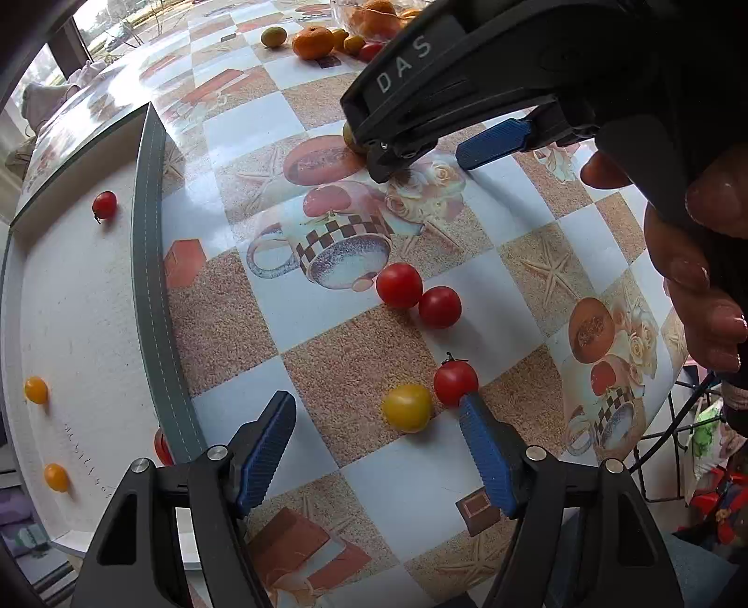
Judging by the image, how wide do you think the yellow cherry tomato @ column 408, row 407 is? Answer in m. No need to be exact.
0.02 m
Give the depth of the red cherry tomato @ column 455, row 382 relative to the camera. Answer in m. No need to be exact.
0.12 m
